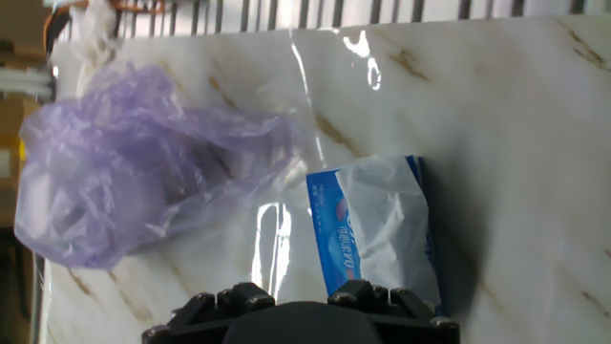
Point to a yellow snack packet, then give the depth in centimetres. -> No yellow snack packet in view, so I can't say.
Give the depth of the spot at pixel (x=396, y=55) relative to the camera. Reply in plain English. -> 38.2cm from the camera.
